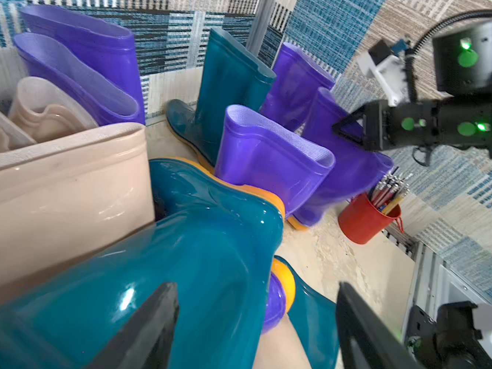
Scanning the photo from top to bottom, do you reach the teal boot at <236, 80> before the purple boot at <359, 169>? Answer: yes
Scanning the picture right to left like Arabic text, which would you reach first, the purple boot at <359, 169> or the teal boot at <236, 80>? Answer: the purple boot
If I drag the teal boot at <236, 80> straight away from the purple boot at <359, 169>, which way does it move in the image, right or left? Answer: left
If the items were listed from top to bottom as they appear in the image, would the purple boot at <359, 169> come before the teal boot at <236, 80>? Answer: no
